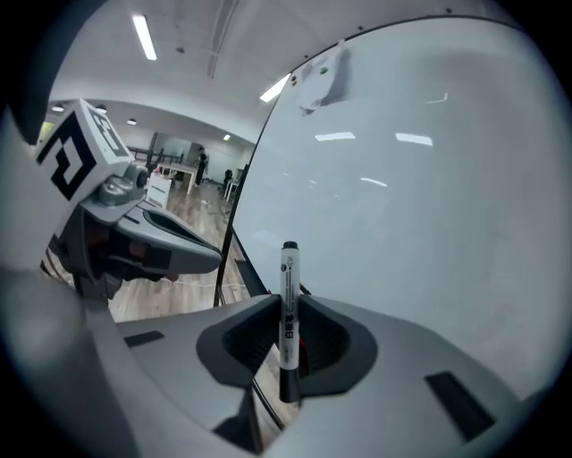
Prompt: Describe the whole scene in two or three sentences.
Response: A wide-angle view from a gripper shows a marker held upright between its jaws, in front of a large whiteboard. On the left is another gripper-like device with black-and-white square markers on it. Behind it is an indoor room with a wood-look floor, ceiling lights, tables and a person in the distance.

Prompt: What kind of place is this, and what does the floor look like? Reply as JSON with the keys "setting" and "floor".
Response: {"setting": "indoor room like an office or workspace", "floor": "wood-look planks"}

Prompt: Please tell me the depth of the spot at pixel (327, 177) as seen from the camera. Answer in centimetres. Tell me briefly.
Response: I'd say 23.7 cm.

Prompt: Give me the direct distance from the spot at pixel (178, 192) to the white whiteboard marker at (289, 308). Answer in centimetres. Tell me briefly.
Response: Best guess: 501.4 cm.

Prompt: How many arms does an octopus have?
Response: An octopus has eight arms.

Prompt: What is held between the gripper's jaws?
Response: A white marker with black ends.

